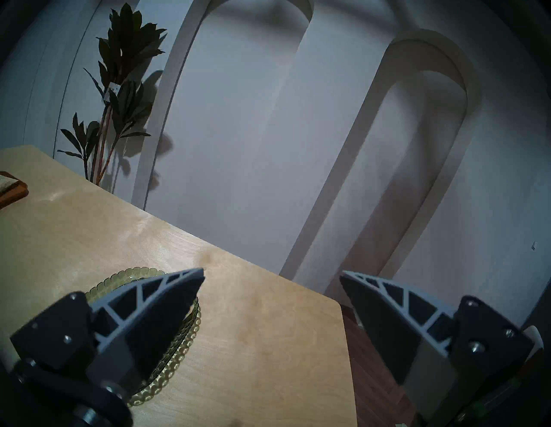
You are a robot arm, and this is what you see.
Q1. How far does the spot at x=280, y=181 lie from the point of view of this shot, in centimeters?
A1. About 144.5 centimeters

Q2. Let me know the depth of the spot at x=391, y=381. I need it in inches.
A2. About 49.0 inches

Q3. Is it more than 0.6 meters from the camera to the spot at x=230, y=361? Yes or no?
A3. No

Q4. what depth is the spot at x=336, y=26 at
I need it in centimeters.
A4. About 112.7 centimeters

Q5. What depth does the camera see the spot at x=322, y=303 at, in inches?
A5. About 19.2 inches

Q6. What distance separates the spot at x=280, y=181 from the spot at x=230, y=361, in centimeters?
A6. About 124.6 centimeters

